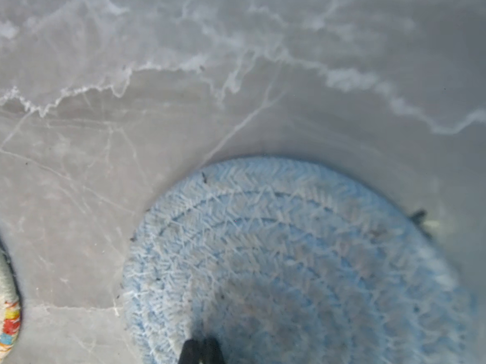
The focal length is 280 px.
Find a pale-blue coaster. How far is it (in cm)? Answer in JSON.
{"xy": [312, 255], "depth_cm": 7.7}
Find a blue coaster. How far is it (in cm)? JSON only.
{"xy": [333, 233], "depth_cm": 7.4}
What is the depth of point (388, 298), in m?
0.073
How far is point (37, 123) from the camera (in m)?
0.105
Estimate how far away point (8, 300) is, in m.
0.130
